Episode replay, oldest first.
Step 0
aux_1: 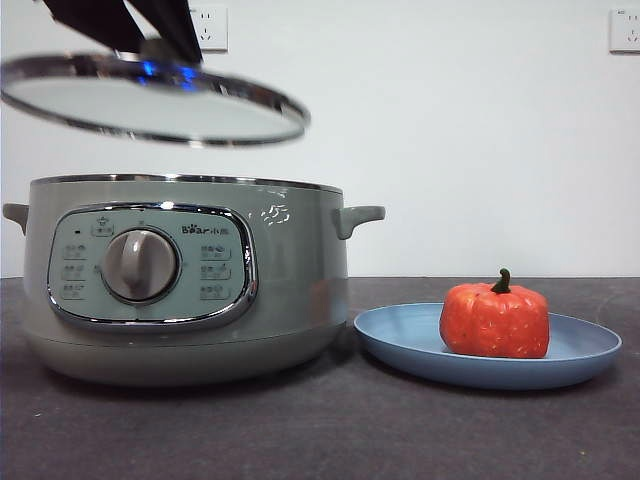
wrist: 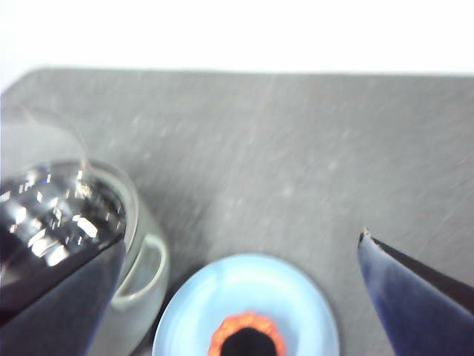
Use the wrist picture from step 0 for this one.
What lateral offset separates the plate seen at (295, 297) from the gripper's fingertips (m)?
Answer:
right 0.064 meters
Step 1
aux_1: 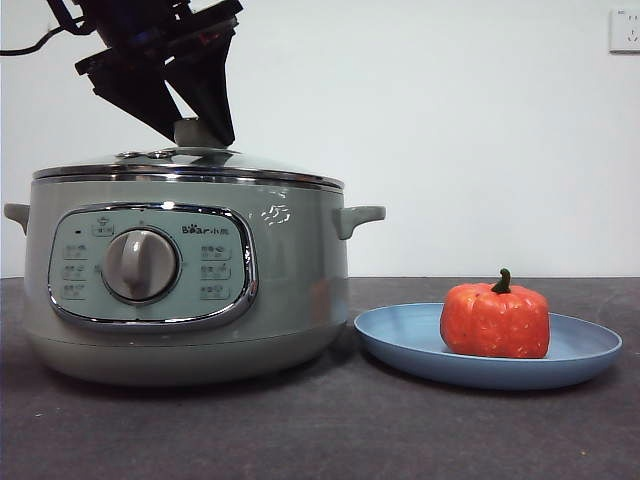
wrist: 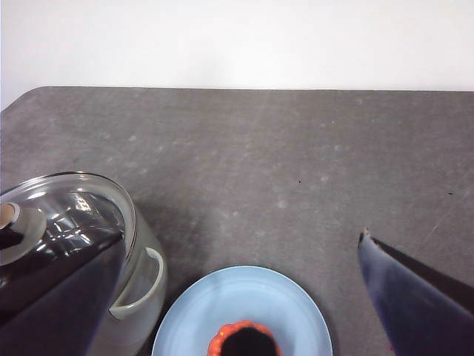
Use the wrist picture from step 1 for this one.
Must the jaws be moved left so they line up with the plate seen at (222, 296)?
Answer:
yes
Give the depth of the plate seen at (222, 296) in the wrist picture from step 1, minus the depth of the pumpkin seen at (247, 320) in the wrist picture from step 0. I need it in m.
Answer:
0.091 meters
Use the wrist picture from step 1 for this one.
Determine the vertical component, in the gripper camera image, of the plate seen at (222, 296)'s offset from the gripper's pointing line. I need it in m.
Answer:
down 0.228 meters
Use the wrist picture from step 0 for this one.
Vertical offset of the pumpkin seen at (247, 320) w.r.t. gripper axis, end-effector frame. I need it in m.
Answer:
down 0.188 meters
